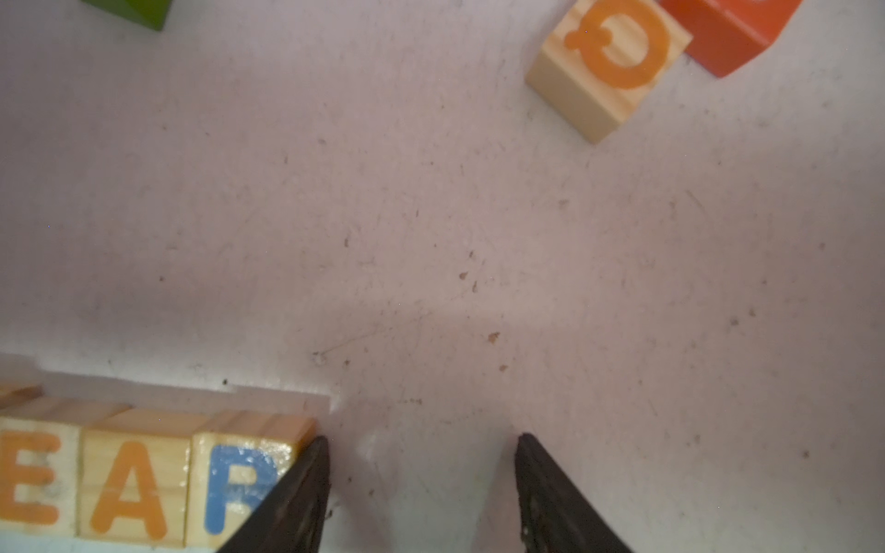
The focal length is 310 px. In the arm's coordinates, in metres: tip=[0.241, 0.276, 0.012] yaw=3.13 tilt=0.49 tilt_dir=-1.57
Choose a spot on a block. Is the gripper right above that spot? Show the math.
Block: pixel (606, 54)
Spot straight below the gripper: (430, 444)
Error right in the picture ~ 0.048 m
Error up in the picture ~ 0.108 m
Picture right, in the arm's axes = (cos(yaw), sin(yaw)) = (cos(3.13), sin(3.13)) = (-1.000, 0.012)
Picture up, in the arm's axes = (-sin(yaw), cos(yaw)) = (-0.012, -1.000)
Move = error right * picture right + error up * picture up = 0.048 * (-1.000, 0.012) + 0.108 * (-0.012, -1.000) = (-0.049, -0.107) m
Goal = tip + move = (0.241, 0.276) + (-0.049, -0.107) = (0.192, 0.169) m
Length of the move = sqrt((-0.049)**2 + (-0.107)**2) = 0.118 m
Lined up (within 0.02 m)? 0.118 >= 0.02, so no
